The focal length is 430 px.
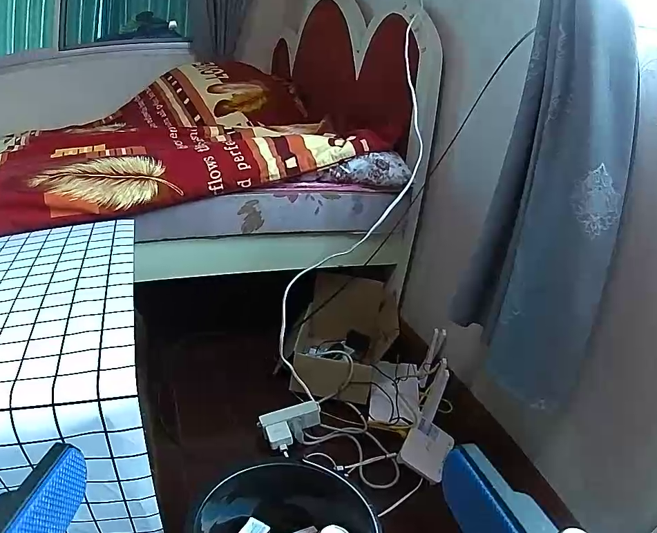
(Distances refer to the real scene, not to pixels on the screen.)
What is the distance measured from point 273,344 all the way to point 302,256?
30.8 cm

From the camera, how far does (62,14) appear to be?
1.653m

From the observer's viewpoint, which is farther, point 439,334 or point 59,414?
point 439,334

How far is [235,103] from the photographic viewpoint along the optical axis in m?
1.534

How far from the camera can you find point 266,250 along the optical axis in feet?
3.299

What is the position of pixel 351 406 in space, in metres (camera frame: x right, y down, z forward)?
(0.060, 0.333, 0.983)

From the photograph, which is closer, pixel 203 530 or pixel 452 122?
pixel 203 530

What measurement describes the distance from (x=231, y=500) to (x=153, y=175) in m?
0.651

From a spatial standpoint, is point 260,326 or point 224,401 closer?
point 224,401

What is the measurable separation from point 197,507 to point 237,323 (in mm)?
866

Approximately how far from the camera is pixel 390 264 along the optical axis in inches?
47.08

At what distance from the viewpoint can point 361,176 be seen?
3.364 ft

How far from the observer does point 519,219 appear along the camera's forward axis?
667 millimetres

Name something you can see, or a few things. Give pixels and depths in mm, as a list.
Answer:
- white router (427, 440): 861 mm
- cardboard box (343, 325): 1200 mm
- power strip (289, 418): 857 mm

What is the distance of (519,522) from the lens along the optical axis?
72 mm

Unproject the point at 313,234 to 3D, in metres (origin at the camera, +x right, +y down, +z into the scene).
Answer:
(-0.035, -0.079, 1.040)

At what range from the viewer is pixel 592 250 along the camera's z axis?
0.517m

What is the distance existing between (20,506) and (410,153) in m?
1.128
